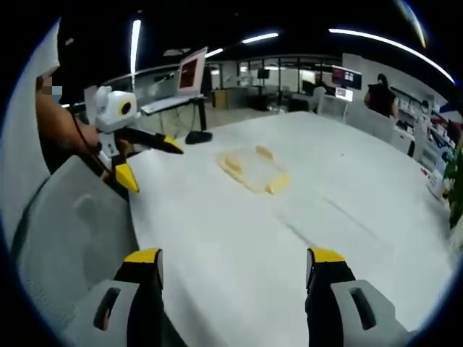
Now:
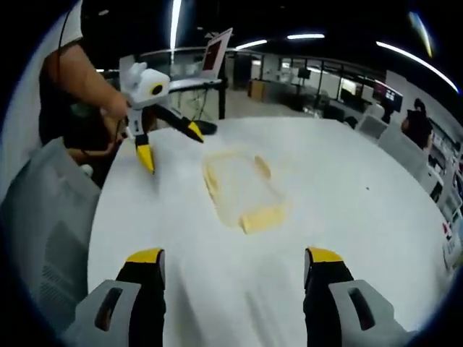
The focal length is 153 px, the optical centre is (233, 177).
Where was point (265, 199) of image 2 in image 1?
[274, 172]
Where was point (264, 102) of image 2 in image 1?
[229, 109]
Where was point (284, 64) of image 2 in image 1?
[242, 68]
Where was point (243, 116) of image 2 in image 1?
[213, 126]
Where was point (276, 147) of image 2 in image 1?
[265, 140]
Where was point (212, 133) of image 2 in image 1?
[210, 139]
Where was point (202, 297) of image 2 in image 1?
[266, 241]
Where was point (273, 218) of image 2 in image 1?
[285, 182]
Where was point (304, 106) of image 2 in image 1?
[269, 105]
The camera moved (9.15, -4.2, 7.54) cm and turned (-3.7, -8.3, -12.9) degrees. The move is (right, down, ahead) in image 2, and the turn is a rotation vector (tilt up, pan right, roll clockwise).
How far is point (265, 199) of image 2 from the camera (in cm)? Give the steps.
In image 1: (274, 172)
Lens distortion: small
Corrected for the turn = (274, 172) rotated by (3.7, 8.3, 12.9) degrees = (300, 174)
Shift in x = 300 - 265 = 35 px
Pixels from centre = 300 - 233 = 67 px
Depth = (focal length × move right - pixels from centre × move ahead) / shift = (153 × 9.15 - 67 × 7.54) / 35 = (1399.95 - 505.18) / 35 = 894.77 / 35 = 25.6 cm
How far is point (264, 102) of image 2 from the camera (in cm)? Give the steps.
In image 1: (229, 109)
Lens distortion: too large to triangulate
Depth by eye ≈ 450.2 cm
